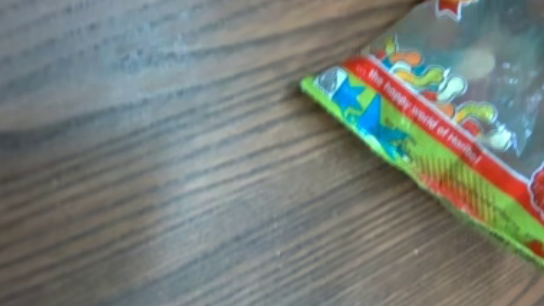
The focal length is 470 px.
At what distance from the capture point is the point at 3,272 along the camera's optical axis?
155 mm

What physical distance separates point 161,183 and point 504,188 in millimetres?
127

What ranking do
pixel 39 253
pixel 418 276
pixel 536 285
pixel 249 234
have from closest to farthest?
pixel 39 253 < pixel 249 234 < pixel 418 276 < pixel 536 285

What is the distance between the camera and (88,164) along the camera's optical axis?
16.4cm

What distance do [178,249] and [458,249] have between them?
0.423 feet

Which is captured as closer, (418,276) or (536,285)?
(418,276)

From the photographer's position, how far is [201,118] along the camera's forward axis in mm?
176

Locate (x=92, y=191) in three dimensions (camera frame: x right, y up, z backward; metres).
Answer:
(-0.060, -0.013, -0.164)

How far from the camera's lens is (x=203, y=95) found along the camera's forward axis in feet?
0.579

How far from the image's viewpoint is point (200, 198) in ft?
0.574

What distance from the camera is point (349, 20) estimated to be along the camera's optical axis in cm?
19.6

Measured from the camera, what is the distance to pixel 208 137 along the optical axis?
17.7 centimetres

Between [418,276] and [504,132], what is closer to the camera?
[504,132]

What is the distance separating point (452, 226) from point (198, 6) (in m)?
0.146

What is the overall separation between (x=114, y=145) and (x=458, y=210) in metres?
0.128

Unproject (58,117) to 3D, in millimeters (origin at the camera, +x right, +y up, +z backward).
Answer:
(-69, 11, -162)

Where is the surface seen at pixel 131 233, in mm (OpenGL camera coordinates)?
(-48, -28, -167)

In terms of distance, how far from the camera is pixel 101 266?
0.539 feet

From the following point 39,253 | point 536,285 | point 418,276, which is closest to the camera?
point 39,253

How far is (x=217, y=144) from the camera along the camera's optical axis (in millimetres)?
178

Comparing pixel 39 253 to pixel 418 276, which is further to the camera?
pixel 418 276

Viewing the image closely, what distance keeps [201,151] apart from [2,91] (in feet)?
0.211

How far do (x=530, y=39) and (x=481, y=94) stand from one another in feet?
0.104
